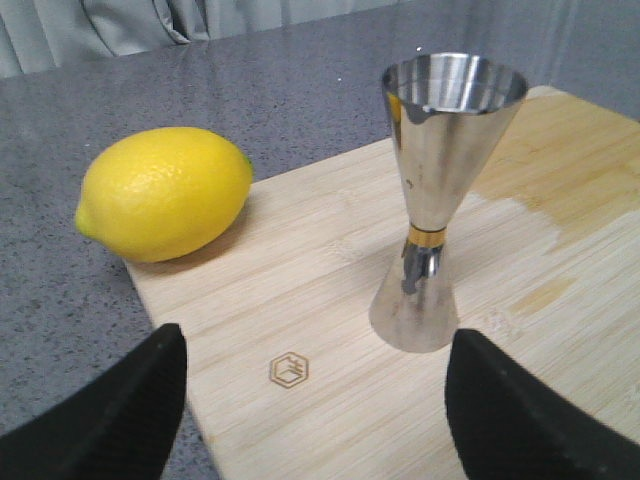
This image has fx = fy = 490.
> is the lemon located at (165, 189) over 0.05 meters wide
yes
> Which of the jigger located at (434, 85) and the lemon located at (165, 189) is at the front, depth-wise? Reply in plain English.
When the jigger located at (434, 85) and the lemon located at (165, 189) are compared by distance to the camera, the closer is the jigger.
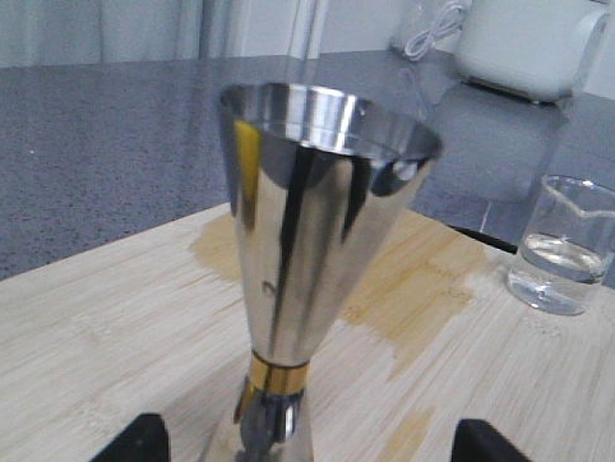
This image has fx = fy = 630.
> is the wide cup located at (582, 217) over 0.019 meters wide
yes
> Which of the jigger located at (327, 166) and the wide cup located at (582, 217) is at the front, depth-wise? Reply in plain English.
When the jigger located at (327, 166) and the wide cup located at (582, 217) are compared by distance to the camera, the closer is the jigger.
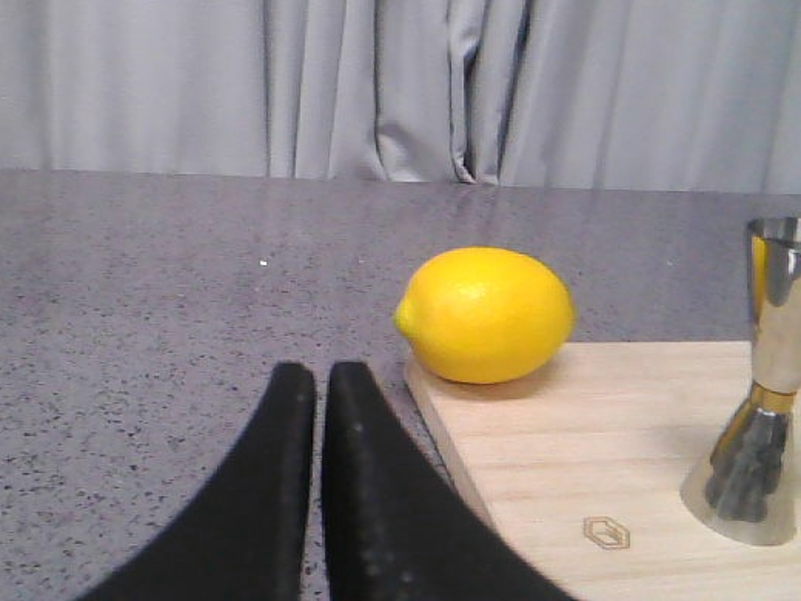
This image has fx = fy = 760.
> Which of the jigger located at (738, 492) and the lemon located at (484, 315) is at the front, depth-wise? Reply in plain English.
When the jigger located at (738, 492) and the lemon located at (484, 315) are compared by distance to the camera, the closer is the jigger.
